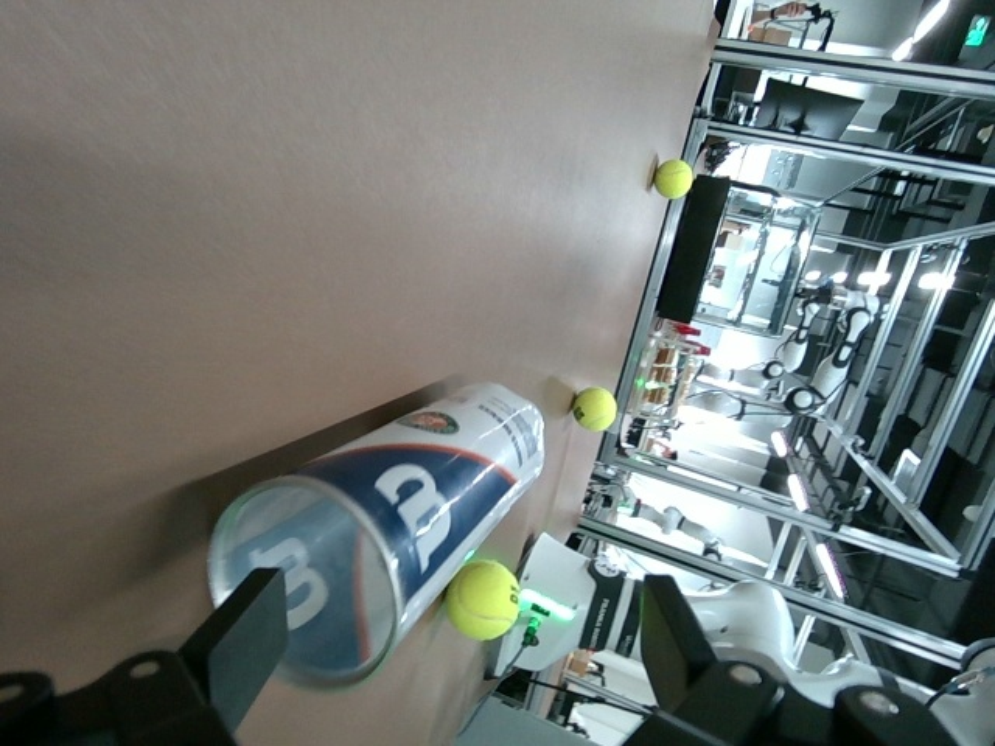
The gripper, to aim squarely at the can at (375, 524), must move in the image up.
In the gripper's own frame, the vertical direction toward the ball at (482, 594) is down.
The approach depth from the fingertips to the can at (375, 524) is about 3.6 cm.
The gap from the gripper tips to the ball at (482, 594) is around 37.3 cm.
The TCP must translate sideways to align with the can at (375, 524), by 3.2 cm to the left.
